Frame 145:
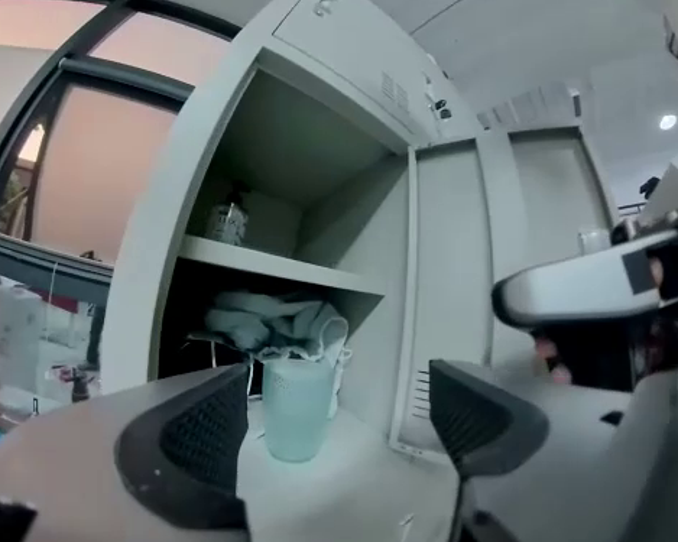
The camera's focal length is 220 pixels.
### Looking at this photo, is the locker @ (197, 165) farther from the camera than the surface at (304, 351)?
Nope.

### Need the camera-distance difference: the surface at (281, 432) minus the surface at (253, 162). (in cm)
Approximately -20.9 cm.

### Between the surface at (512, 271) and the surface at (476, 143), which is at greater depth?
The surface at (476, 143).

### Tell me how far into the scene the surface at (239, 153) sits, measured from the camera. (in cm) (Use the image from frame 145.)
Approximately 37.0 cm.

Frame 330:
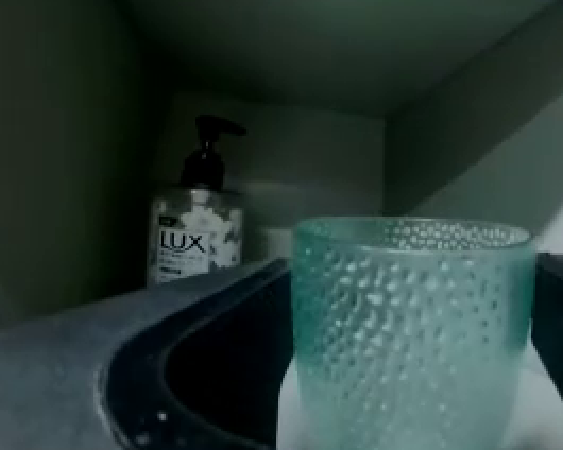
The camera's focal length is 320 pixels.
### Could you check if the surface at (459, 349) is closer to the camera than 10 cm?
Yep.

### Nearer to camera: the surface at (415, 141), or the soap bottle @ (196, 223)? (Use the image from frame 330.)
The soap bottle @ (196, 223).

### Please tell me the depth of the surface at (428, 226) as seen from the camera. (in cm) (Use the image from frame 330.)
Approximately 9.9 cm.

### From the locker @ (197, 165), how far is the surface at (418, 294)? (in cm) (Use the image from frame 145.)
Approximately 26.2 cm.

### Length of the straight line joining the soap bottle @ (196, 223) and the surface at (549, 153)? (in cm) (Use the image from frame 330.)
Approximately 23.5 cm.

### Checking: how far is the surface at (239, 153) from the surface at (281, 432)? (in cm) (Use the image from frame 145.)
Approximately 45.3 cm.

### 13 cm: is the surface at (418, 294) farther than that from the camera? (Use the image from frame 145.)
Yep.

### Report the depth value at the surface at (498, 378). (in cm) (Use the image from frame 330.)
Approximately 7.1 cm.

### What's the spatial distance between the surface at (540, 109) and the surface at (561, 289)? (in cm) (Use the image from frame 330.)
Approximately 14.8 cm.

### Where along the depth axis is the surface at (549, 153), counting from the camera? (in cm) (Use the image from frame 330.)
Approximately 14.1 cm.

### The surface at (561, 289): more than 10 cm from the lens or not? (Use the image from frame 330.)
Nope.

